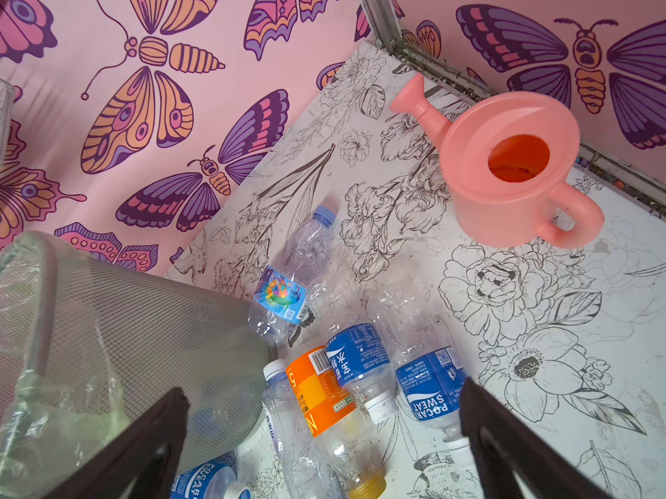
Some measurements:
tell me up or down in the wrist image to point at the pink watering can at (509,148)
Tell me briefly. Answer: Looks like up.
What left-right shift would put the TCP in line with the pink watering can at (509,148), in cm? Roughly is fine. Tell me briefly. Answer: 15 cm right.
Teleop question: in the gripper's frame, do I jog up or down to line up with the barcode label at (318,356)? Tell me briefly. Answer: Move the gripper down.
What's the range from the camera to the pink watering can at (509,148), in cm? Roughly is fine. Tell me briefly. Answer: Maybe 23 cm.
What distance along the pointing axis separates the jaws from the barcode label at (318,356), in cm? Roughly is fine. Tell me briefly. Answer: About 19 cm.
